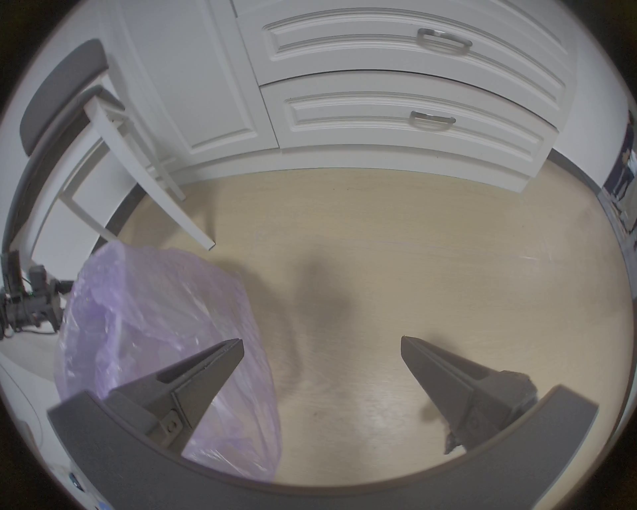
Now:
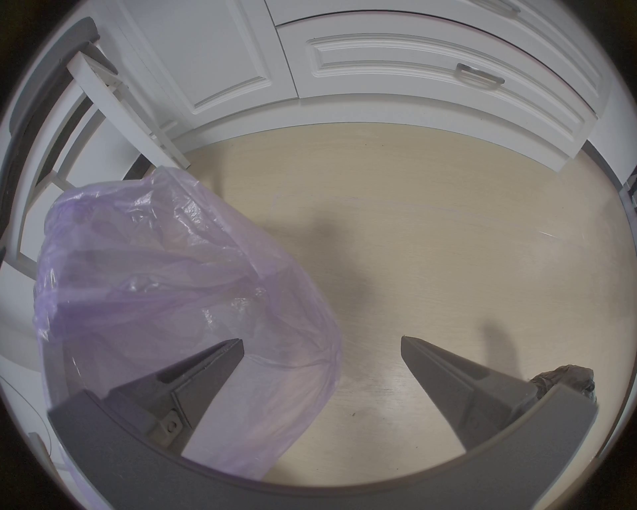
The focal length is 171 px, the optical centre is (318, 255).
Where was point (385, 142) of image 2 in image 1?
[350, 186]
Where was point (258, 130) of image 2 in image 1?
[246, 172]
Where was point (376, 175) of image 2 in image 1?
[339, 216]
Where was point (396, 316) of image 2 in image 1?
[349, 331]
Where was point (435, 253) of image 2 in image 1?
[384, 280]
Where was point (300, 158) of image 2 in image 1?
[279, 201]
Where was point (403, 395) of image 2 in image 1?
[358, 397]
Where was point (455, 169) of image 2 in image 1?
[409, 206]
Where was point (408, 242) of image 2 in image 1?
[361, 271]
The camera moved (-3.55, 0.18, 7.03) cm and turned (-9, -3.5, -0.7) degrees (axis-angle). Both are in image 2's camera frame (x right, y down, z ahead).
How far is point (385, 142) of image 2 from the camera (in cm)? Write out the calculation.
In image 1: (350, 186)
Lens distortion: too large to triangulate
Depth ≈ 32.4 cm
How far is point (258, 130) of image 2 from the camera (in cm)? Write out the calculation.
In image 1: (246, 172)
Lens distortion: too large to triangulate
Depth ≈ 44.2 cm
